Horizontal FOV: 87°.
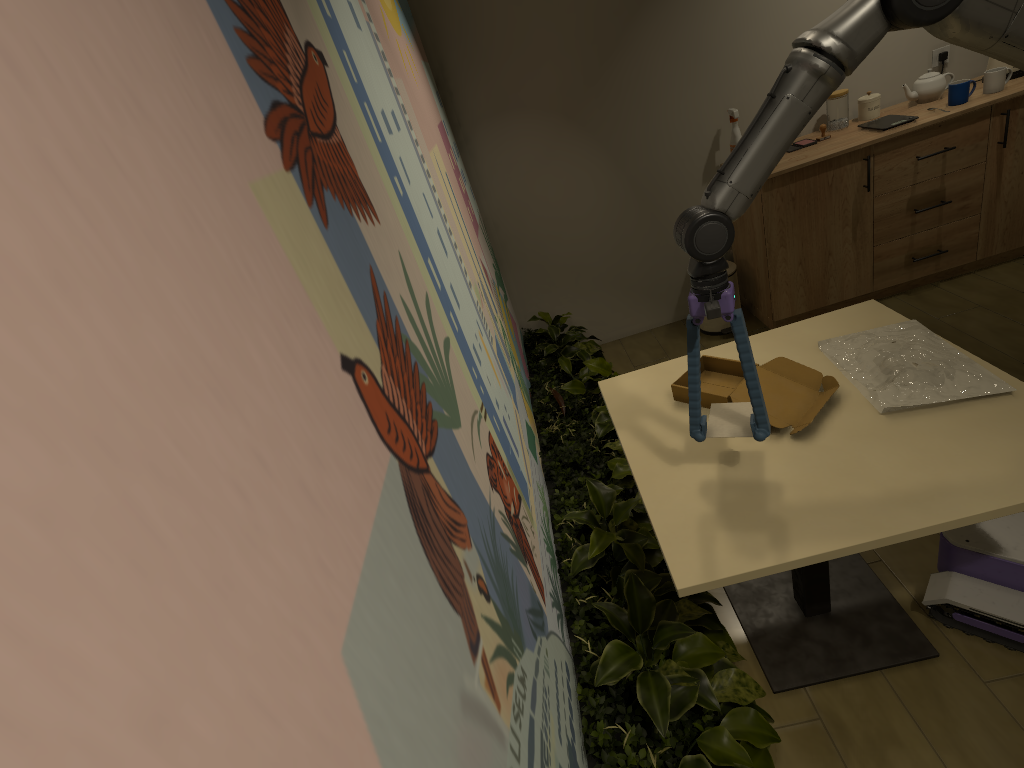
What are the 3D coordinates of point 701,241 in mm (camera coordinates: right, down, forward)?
(316, -238, 905)

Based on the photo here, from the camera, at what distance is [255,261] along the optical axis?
1.543 ft

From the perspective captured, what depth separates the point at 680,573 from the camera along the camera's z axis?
102.7 cm

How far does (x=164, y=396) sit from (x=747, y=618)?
1.797m

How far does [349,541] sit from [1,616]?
288 mm

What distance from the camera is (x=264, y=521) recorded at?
37.7 cm

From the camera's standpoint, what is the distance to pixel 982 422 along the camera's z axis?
110.2 centimetres

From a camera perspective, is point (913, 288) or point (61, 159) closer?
point (61, 159)

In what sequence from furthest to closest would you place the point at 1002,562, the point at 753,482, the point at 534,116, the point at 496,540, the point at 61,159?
the point at 534,116
the point at 1002,562
the point at 753,482
the point at 496,540
the point at 61,159

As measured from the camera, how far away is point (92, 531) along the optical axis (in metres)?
0.252

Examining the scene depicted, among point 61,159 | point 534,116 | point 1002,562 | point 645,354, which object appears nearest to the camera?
point 61,159

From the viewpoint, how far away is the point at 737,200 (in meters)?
0.889

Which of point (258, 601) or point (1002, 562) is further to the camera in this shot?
point (1002, 562)

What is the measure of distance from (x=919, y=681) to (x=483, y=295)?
1727 millimetres

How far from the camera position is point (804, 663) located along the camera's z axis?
4.983 ft

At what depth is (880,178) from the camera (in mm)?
2618

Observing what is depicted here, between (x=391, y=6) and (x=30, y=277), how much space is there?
212.7cm

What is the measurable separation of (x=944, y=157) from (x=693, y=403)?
2.512 metres

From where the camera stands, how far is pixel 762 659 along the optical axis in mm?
1563

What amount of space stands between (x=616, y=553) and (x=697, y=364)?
0.861 metres

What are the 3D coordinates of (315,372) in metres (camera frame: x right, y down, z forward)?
(-0.188, -0.011, 0.518)

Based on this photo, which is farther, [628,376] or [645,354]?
[645,354]

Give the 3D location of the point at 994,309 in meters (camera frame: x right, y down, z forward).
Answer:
(2.290, -0.354, 2.576)
